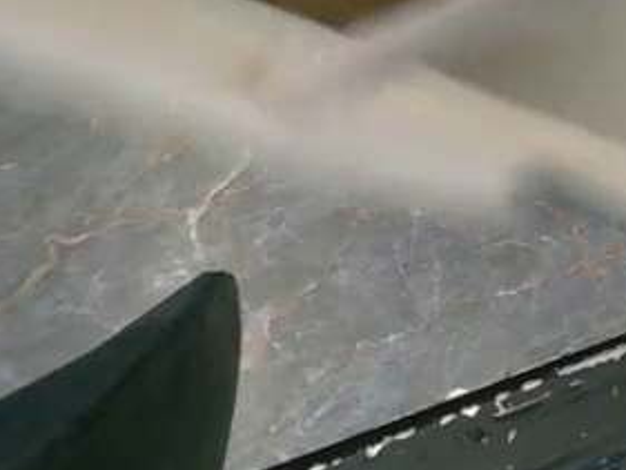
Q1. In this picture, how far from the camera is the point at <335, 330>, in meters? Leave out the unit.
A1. 0.39

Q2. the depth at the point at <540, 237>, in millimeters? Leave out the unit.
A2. 421

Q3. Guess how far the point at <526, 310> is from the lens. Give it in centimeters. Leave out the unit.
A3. 43

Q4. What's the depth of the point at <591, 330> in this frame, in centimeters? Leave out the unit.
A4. 45

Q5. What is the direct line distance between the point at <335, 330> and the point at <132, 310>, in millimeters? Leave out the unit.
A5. 82

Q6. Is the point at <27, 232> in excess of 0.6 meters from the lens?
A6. no

